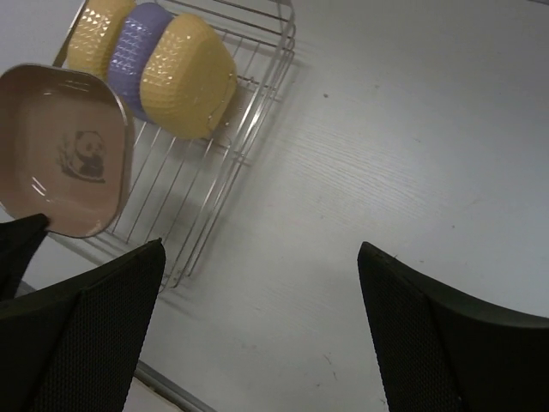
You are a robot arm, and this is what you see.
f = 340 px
- By what amount is the held plate near x=68, y=154 deeper than the spot at x=404, y=347? In cm, please.
= 23.2
- By what amount is the rack near x=190, y=239 deeper than the purple plate near x=141, y=47? In cm, please.
= 11.7
- By what amount is the spot at x=460, y=278 deeper than the spot at x=52, y=190? In cm, please.
= 9.0
- By what amount is the yellow plate near x=184, y=77 deeper than the spot at x=376, y=263? In cm, please.
= 26.8
- what is distance between the yellow plate near x=184, y=77 and the held plate near x=68, y=154
In cm, please.
= 15.4
- Estimate how far from the lens the spot at x=440, y=204 is. In cm, please.
= 44.0
